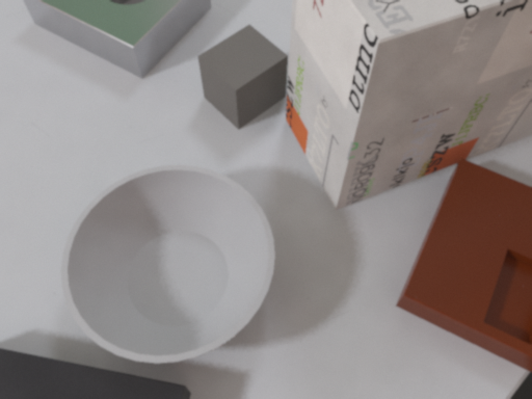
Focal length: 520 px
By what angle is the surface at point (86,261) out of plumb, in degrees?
27

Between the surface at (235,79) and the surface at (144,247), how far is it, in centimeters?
11

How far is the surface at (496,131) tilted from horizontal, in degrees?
90

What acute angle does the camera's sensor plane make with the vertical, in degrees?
61

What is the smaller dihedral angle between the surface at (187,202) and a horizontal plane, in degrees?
52

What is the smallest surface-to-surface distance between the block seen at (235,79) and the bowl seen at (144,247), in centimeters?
5

